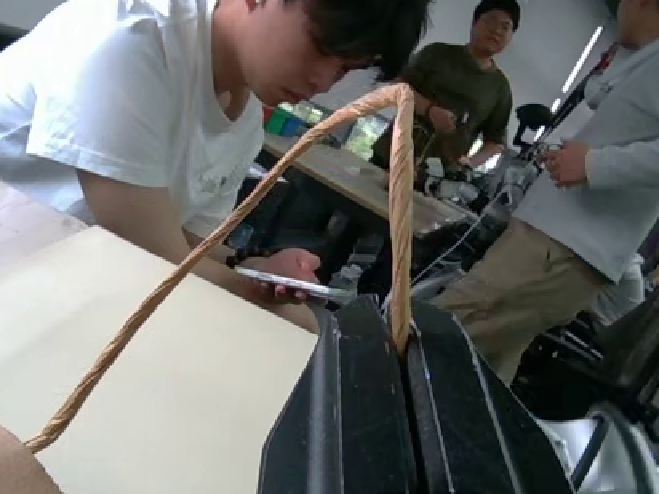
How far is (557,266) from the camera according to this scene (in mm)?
1500

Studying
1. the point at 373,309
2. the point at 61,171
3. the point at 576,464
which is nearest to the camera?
the point at 373,309

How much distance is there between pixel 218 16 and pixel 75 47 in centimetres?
19.3

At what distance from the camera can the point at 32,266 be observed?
49.5 cm

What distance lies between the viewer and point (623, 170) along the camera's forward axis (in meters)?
1.340

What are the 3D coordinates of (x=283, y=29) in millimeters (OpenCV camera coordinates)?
(-53, -252, 750)

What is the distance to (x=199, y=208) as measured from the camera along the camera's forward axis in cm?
97.1

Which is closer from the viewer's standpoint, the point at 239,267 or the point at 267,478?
the point at 267,478

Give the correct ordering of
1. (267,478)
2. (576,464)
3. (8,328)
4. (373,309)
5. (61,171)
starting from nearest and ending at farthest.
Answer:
(267,478) < (373,309) < (576,464) < (8,328) < (61,171)

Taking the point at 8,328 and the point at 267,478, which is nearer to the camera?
the point at 267,478

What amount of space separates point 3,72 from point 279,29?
31.8 centimetres

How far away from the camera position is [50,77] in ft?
2.258

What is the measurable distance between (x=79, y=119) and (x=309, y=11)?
279 millimetres

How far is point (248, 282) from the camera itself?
822mm

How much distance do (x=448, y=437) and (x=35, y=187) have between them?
30.41 inches

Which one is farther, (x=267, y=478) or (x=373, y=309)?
(x=373, y=309)

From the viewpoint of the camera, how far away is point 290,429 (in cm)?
6.5

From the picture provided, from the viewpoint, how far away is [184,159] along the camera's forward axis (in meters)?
0.859

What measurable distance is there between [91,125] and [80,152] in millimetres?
32

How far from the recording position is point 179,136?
0.807 m

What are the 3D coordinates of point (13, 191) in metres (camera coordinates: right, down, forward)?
(-0.318, -0.056, 0.639)

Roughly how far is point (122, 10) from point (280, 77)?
19.3 centimetres

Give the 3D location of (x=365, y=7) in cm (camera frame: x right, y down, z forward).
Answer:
(4.0, -26.3, 71.0)
